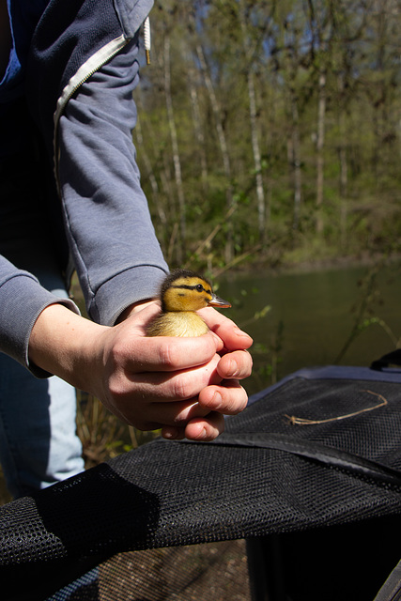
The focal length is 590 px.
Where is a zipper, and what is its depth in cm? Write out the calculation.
Location: (77, 84)
Edges: (58, 192), (122, 35)
Span in the image = √((122 − 58)² + (192 − 35)²) = 170 px
True span ≈ 20.0 cm
Depth = focal length × true span ÷ span in the image = 590 × 20.0 ÷ 170 = 69.4 cm
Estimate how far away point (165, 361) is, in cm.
45.3
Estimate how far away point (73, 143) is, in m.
0.693
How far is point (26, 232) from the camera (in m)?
0.824
